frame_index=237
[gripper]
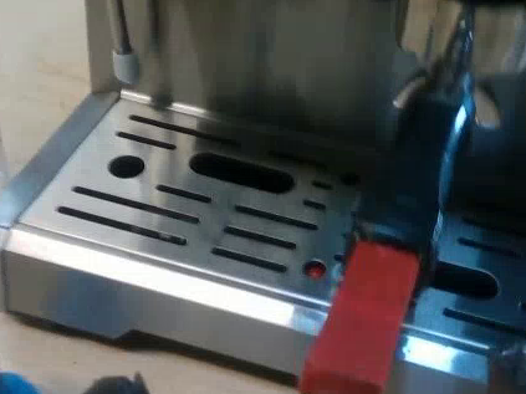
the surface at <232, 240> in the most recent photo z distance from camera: 14 in
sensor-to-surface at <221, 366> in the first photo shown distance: 15 in
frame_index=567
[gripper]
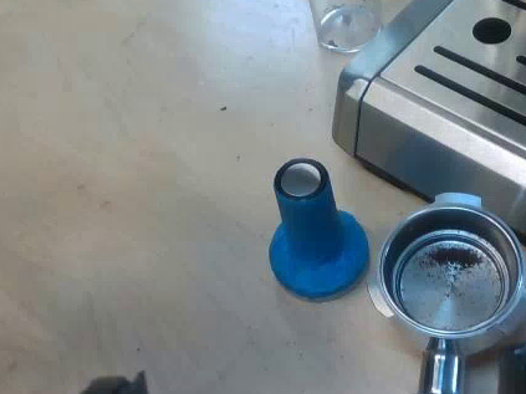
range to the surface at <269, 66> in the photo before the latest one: 16 in
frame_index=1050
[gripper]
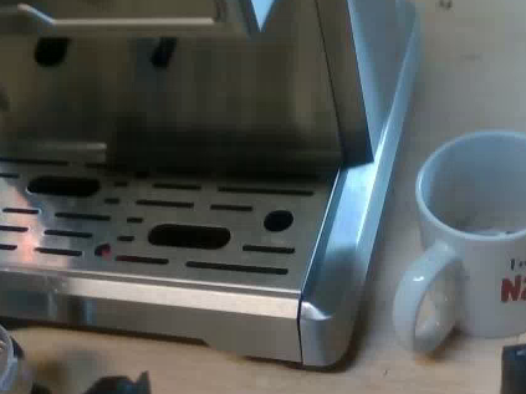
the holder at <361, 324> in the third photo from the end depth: 8 in
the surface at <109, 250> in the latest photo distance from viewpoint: 19 in
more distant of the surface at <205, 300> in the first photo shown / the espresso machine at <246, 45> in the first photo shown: the espresso machine at <246, 45> in the first photo shown
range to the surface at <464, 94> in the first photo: 11 in
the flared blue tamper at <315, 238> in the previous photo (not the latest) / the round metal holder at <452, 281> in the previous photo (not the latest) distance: 3 in
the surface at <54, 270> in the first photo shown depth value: 14 in
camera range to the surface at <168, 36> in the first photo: 16 in
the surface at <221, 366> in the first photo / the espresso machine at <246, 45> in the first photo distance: 6 in
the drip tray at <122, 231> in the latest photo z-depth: 20 in
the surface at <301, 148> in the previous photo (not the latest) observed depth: 17 in
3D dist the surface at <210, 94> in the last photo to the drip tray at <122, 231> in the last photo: 4 in
